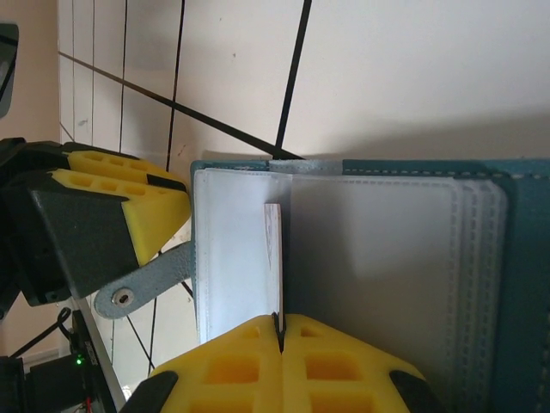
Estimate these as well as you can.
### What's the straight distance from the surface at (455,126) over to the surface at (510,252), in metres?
Somewhere around 0.031 metres.

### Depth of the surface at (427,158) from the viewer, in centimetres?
8.6 centimetres, roughly.

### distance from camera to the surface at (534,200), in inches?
I'd say 2.6 inches.

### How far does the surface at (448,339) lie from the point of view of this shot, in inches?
Maybe 3.1 inches.

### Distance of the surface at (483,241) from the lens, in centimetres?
Roughly 7.2 centimetres.

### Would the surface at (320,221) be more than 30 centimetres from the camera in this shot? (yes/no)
No.

